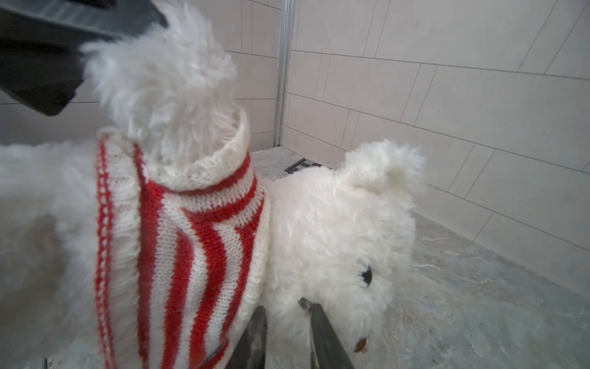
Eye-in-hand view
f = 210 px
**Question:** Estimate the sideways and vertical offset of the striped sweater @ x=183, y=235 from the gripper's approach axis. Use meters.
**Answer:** Left: 0.038 meters and up: 0.039 meters

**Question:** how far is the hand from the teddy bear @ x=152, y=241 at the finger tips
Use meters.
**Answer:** Approximately 0.062 meters

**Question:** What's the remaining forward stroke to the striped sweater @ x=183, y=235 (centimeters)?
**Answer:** Approximately 0.5 centimeters

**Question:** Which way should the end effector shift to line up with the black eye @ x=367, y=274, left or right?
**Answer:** Right

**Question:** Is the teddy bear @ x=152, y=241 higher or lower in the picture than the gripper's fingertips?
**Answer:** Higher

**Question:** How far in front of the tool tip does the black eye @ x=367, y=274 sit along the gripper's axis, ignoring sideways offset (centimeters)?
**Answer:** Approximately 1.4 centimeters

